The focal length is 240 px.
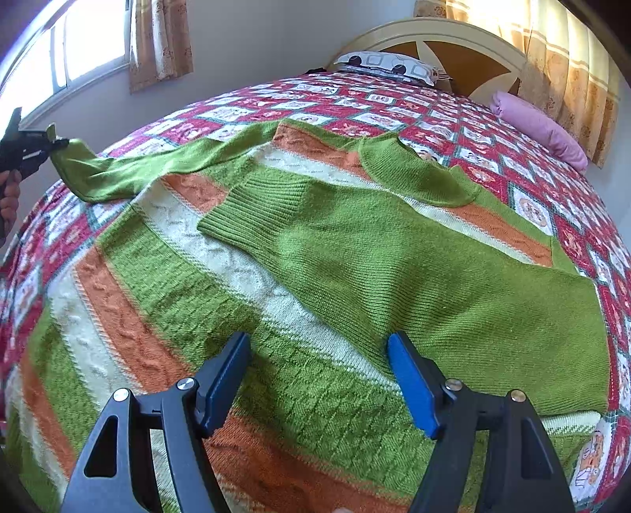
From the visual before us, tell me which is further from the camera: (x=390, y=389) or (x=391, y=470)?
(x=390, y=389)

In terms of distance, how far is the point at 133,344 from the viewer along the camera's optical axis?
110 millimetres

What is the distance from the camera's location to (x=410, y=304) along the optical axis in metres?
0.12

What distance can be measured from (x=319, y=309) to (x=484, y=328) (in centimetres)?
9.2

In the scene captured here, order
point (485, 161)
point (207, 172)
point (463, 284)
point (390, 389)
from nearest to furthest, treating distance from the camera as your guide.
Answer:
point (390, 389)
point (463, 284)
point (207, 172)
point (485, 161)

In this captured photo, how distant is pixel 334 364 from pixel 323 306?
0.100 feet

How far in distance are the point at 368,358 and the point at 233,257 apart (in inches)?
4.11

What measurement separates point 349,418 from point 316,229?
0.11 m

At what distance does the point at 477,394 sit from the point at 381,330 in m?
0.06

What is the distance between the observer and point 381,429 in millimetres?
88

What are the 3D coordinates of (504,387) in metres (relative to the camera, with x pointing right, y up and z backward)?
(0.098, -0.061, -0.089)

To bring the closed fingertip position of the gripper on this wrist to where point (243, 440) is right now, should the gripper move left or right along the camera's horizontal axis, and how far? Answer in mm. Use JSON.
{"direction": "left", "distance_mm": 34}

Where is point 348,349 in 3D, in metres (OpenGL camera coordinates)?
(0.015, -0.038, -0.115)

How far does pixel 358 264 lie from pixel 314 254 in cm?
2.6

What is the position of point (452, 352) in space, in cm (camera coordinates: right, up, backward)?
(6.8, -4.1, -10.5)

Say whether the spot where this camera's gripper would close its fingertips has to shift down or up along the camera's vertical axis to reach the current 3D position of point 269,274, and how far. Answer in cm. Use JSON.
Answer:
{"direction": "up", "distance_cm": 3.5}

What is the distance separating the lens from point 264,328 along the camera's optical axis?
0.12 m

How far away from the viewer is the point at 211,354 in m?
0.11

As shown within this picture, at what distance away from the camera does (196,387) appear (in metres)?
0.07

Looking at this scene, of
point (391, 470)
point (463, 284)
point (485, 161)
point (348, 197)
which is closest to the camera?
point (391, 470)

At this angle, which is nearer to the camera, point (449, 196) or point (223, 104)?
point (449, 196)

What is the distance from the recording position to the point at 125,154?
321 millimetres

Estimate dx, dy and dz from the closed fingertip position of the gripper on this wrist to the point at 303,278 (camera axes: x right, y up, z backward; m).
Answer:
(-0.009, 0.033, -0.002)

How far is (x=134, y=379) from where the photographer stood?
9.8 cm

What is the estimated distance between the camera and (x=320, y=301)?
0.412 ft

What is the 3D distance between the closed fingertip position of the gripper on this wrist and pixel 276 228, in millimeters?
76

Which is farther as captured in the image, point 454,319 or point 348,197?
point 348,197
